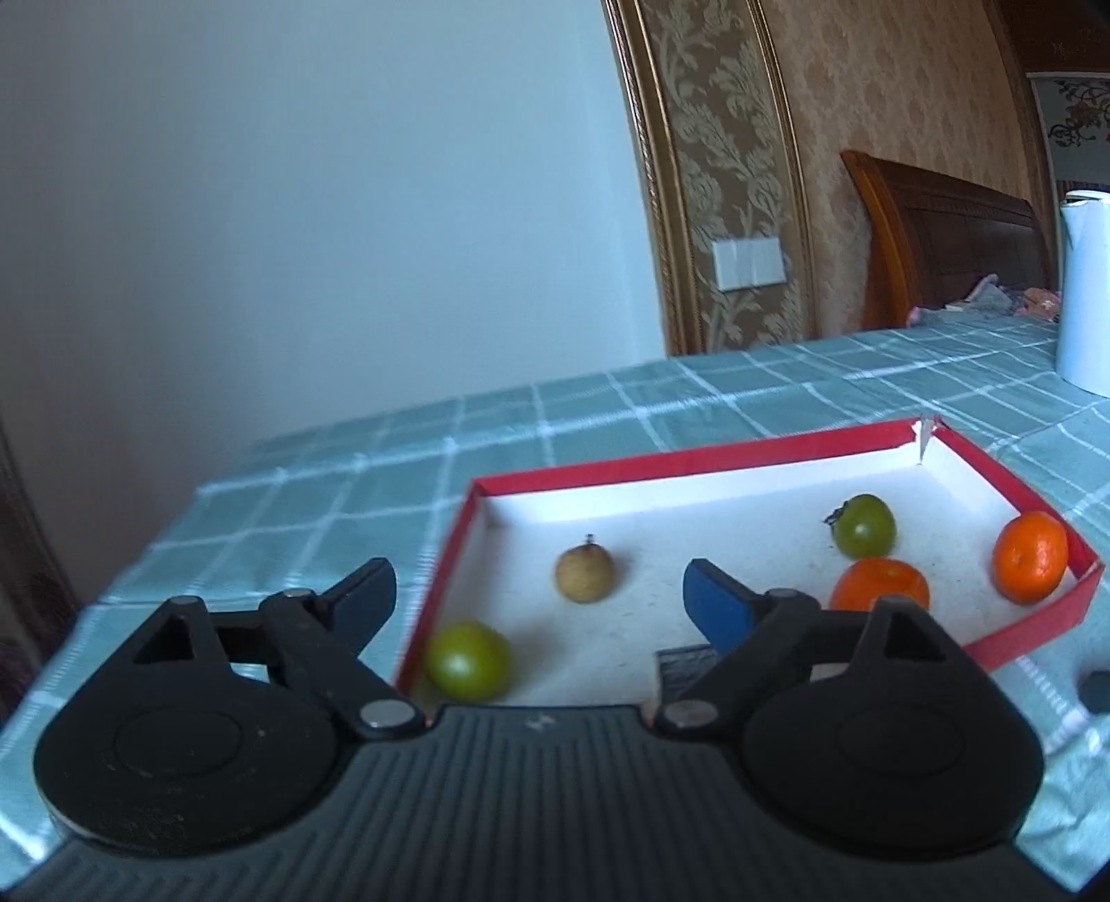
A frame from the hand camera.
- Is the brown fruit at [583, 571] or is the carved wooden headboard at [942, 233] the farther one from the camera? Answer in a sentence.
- Seen from the camera, of the brown fruit at [583, 571] and the carved wooden headboard at [942, 233] the further one is the carved wooden headboard.
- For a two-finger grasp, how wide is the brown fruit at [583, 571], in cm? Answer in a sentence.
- The breadth of the brown fruit at [583, 571] is about 2.9 cm.
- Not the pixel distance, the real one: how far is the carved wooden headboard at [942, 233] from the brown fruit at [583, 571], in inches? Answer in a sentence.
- Going straight from the carved wooden headboard at [942, 233] to the brown fruit at [583, 571] covers 59.1 in.
